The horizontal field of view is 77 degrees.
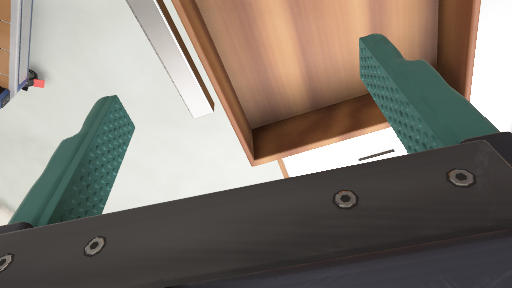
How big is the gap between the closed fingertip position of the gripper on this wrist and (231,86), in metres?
0.123

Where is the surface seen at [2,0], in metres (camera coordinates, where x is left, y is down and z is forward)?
(0.658, -0.373, 0.839)

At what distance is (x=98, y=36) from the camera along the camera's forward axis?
3.514 ft

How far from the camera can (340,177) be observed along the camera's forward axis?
64mm

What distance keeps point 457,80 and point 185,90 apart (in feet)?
0.680

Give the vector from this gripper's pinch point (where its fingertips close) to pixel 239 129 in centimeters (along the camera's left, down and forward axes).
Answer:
(0.5, 1.6, 10.3)

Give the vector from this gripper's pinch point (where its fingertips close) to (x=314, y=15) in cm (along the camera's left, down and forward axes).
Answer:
(-5.2, -7.0, 9.3)

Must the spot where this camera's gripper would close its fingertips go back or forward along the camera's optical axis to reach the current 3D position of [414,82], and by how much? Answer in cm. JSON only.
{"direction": "back", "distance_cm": 4.6}

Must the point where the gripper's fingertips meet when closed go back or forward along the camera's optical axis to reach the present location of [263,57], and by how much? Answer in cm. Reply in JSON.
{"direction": "forward", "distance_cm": 11.2}

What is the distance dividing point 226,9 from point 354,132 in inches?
5.40

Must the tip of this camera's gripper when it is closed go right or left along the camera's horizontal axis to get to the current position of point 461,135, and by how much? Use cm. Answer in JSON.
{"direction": "right", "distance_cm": 6.0}

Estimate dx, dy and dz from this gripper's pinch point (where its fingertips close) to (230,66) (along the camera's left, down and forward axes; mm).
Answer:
(13, -37, 115)

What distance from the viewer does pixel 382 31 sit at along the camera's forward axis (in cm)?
25.4

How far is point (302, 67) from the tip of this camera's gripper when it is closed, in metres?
0.134

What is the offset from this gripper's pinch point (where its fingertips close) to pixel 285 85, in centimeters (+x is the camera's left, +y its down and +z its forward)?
(-3.4, -2.4, 13.0)

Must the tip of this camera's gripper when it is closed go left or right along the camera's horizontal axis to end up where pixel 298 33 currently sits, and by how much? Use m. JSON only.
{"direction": "right", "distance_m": 0.041}

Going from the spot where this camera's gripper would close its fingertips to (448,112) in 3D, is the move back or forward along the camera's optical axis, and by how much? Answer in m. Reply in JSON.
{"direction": "back", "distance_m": 0.061}

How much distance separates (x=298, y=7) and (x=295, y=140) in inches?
4.11

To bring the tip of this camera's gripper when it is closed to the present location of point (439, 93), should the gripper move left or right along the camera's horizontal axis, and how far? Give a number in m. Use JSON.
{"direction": "right", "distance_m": 0.063}

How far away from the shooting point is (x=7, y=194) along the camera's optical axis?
4.955ft
